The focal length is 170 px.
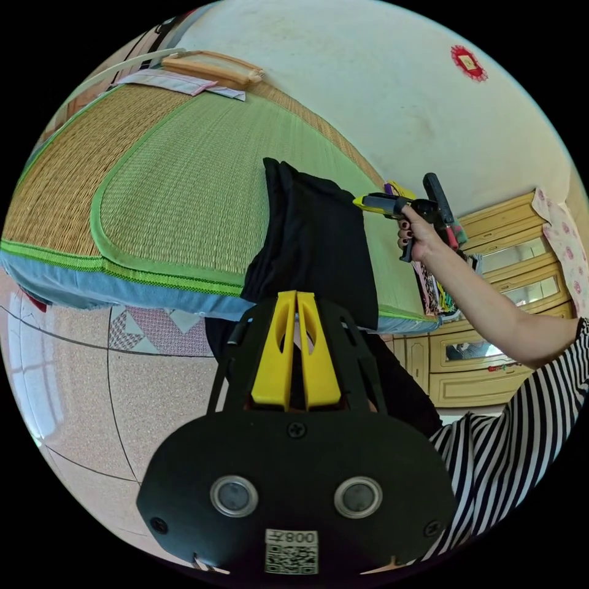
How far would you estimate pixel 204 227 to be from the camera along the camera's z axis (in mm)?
226

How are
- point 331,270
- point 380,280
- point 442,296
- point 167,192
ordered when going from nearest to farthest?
point 167,192 < point 331,270 < point 380,280 < point 442,296

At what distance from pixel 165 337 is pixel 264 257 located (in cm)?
75.1

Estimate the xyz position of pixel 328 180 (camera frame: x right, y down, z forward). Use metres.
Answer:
(0.096, -0.355, 0.437)

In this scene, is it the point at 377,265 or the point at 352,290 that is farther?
the point at 377,265

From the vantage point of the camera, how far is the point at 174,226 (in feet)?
0.648

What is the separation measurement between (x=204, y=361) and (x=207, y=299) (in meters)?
0.707

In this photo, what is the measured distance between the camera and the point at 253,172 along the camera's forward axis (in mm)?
316

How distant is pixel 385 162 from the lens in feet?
3.365

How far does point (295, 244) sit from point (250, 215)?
0.102 metres

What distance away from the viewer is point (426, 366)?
159.8cm

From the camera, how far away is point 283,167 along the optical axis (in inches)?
12.59

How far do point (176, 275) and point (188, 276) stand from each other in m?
0.017

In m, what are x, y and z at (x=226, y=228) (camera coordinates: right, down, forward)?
(-0.112, -0.115, 0.251)

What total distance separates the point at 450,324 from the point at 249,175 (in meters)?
2.278

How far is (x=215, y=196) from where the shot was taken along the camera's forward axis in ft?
0.813

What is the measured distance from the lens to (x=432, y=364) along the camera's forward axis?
5.129 feet

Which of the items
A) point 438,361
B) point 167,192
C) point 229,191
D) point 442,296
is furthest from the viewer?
point 438,361

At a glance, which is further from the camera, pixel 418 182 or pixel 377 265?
pixel 418 182

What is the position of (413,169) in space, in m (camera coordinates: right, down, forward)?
(1.005, -1.119, 1.008)

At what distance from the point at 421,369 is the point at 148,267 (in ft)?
7.803

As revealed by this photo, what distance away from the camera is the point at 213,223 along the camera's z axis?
0.783ft

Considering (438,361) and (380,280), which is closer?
(380,280)
